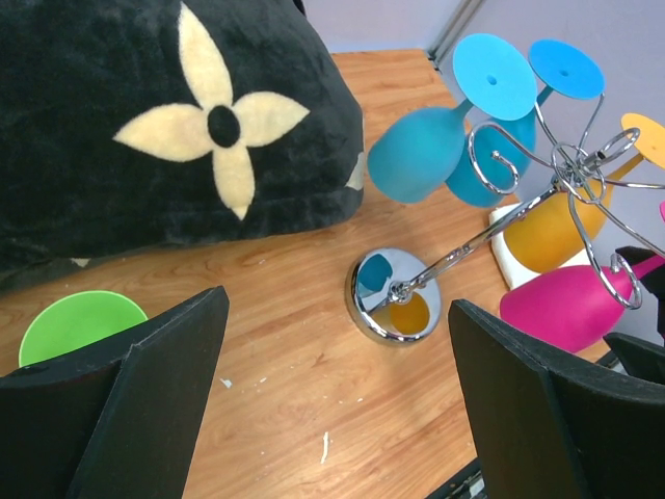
### What depth does the camera see point [307, 467] at? Use centimetres. Just the number.
45.9

### Report the depth value at point [421, 482]. Use centimetres. Just the number.
49.7

### Check: point [46, 148] nearer than 50 cm to camera?
yes

### Please give distance of point [307, 467] from point [515, 460]. Use centimetres. Just the number.
42.4

### Looking at this photo, would you say point [183, 326] is nearer to the camera than point [389, 362]?
yes

### Measure the straight-line distance from point [183, 326] to point [46, 148]. Use centimetres. Just the number.
27.3

### Am I right that point [515, 460] is closer to the camera than point [241, 69], or not?
yes

